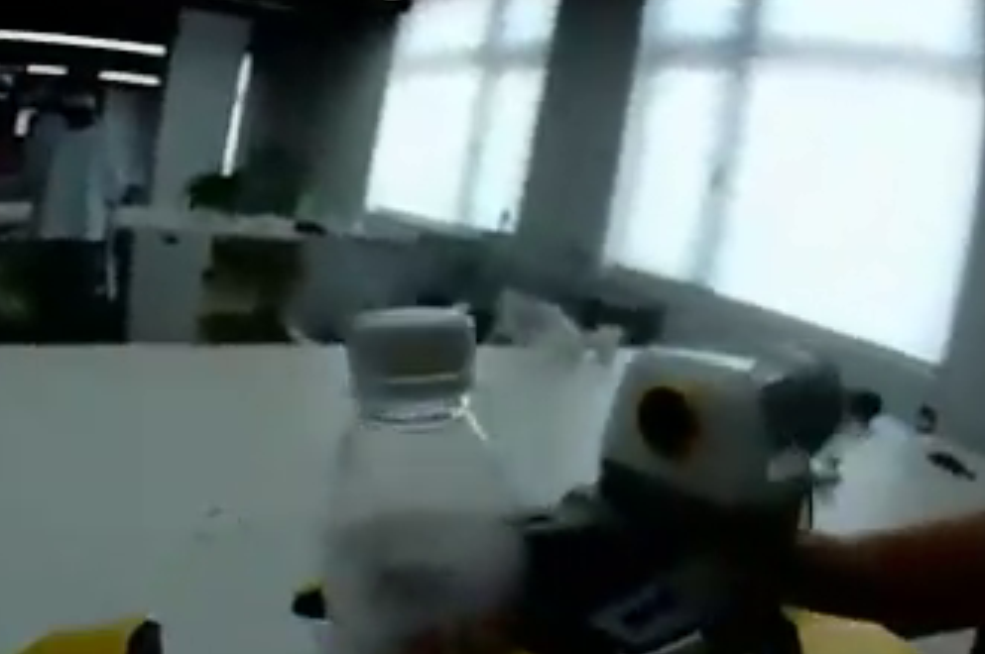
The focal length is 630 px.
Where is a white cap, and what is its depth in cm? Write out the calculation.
Location: (412, 355)
Opposite edges: (349, 357), (474, 352)
Span in pixels = √((474 - 349)² + (357 - 352)²) = 125 px
Physical span ≈ 3.1 cm
Distance from the camera = focal length × physical span / span in pixels = 630 × 3.1 / 125 = 15.6 cm
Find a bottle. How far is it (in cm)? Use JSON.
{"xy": [424, 539], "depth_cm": 14.9}
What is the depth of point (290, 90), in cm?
595.7
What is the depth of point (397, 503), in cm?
14.9
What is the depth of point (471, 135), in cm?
393.1
